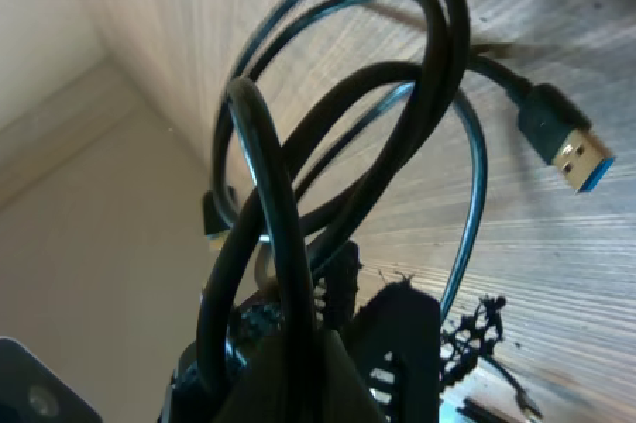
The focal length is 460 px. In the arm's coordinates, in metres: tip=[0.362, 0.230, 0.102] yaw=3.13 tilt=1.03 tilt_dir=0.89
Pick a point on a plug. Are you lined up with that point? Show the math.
Plug: pixel (552, 121)
Spot straight below the gripper: (600, 50)
Error right in the image ≈ 0.004 m
Error up in the image ≈ -0.013 m
Image right, in the arm's axes = (cos(yaw), sin(yaw)) = (cos(3.13), sin(3.13)) = (-1.000, 0.012)
Image up, in the arm's axes = (-sin(yaw), cos(yaw)) = (-0.012, -1.000)
Move = error right × image right + error up × image up = 0.004 × (-1.000, 0.012) + (-0.013) × (-0.012, -1.000) = (-0.004, 0.013) m
Target = tip + move = (0.362, 0.230) + (-0.004, 0.013) = (0.358, 0.243) m
Distance to move = √((-0.004)² + 0.013²) = 0.014 m
Lined up (within 0.02 m)? 0.014 < 0.02, so yes
